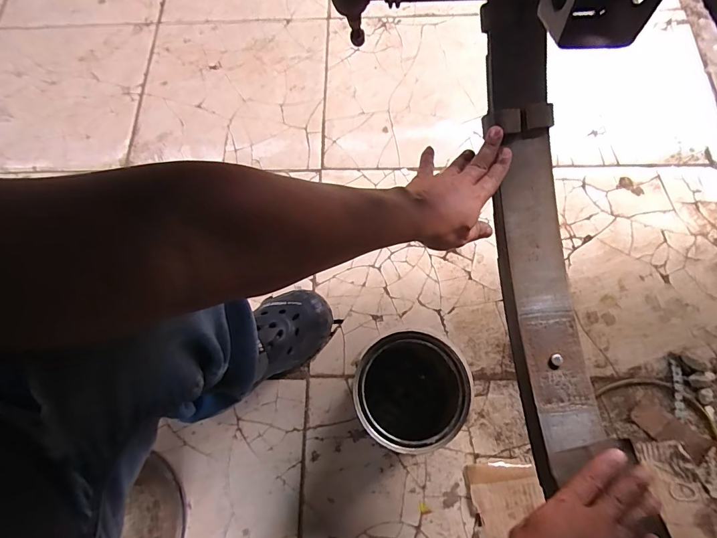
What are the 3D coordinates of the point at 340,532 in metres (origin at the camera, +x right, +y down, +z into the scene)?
(-0.028, 0.396, 0.600)

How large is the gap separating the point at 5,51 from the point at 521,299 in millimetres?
1133

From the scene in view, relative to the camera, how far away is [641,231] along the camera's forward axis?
75.0cm

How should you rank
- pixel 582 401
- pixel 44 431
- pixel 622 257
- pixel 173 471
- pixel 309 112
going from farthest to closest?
pixel 309 112, pixel 622 257, pixel 173 471, pixel 582 401, pixel 44 431

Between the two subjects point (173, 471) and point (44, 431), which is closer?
point (44, 431)

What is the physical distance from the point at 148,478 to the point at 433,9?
1092 millimetres

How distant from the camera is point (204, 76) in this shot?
36.36 inches

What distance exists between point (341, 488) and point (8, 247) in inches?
22.42

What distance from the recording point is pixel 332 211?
0.29 metres

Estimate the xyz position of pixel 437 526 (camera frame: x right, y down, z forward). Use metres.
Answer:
(0.120, 0.393, 0.608)

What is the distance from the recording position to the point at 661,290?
2.319 ft

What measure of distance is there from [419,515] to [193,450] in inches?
14.45

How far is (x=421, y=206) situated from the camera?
369mm

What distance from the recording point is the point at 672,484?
60.0 centimetres

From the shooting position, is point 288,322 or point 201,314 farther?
point 288,322

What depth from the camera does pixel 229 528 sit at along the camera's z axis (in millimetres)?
598

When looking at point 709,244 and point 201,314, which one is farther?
point 709,244

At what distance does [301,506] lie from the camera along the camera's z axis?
2.005 feet

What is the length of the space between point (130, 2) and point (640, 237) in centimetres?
121.4

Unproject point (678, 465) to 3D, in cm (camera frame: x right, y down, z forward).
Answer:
(48.6, 29.8, 60.6)

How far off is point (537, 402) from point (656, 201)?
1.914ft

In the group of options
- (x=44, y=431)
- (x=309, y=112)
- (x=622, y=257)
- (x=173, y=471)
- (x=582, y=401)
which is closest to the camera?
(x=44, y=431)

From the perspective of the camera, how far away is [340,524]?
0.60m
